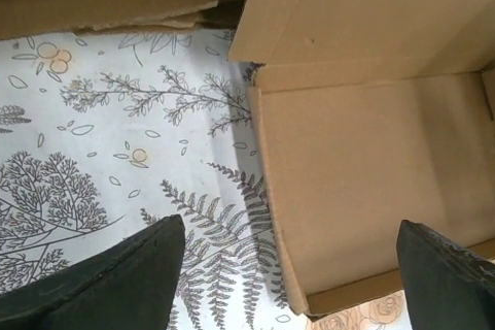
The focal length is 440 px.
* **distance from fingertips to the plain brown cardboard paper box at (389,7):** 14.2cm.
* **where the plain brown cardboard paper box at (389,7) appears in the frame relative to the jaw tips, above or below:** Above.
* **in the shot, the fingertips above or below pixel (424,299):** Above.
